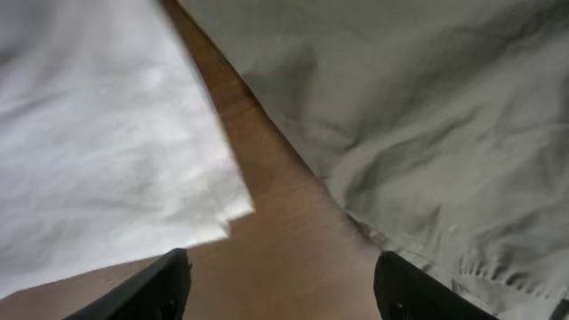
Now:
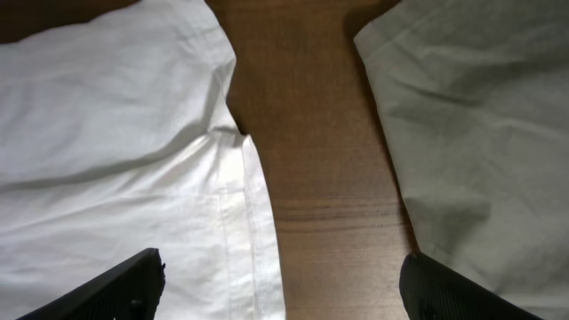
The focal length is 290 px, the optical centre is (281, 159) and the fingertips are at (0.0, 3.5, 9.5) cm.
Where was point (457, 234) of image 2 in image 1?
[297, 94]
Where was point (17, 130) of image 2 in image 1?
out of view
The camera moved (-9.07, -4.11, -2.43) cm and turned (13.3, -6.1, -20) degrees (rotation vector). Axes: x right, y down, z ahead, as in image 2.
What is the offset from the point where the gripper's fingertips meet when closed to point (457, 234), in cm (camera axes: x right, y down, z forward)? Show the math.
Match in image 1: (297, 94)
Lens distortion: small
With the camera's turn undone = (297, 94) rotated by (-13.3, 6.1, 20) degrees = (337, 175)
Parallax in x = 337 - 457 = -120 px
Pixels from centre = 337 - 281 = 56 px
Depth = (focal length * move right - pixels from centre * move ahead) / parallax = (290 * (-9.07) - 56 * (-2.43)) / (-120) = (-2630.3 - (-136.08)) / (-120) = -2494.22 / (-120) = 20.8 cm
Right of the camera = (x - centre x) * depth / focal length = (457 - 281) * 20.8 / 290 = 12.6 cm
Down from the camera = (y - centre y) * depth / focal length = (234 - 159) * 20.8 / 290 = 5.4 cm
Offset = (right, down, depth) - fingertips = (12.6, 5.4, 20.8) - (0.0, 3.5, 9.5) = (12.6, 1.9, 11.3) cm
Between the fingers? no
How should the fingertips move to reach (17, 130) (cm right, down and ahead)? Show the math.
Match in image 1: out of view, so can't triangulate
Depth by eye: about 23.7 cm
Right of the camera: about -21.9 cm
Down from the camera: about -2.4 cm
Offset = (right, down, depth) - fingertips = (-21.9, -2.4, 23.7) - (0.0, 3.5, 9.5) = (-21.9, -5.9, 14.2) cm
Between the fingers? no
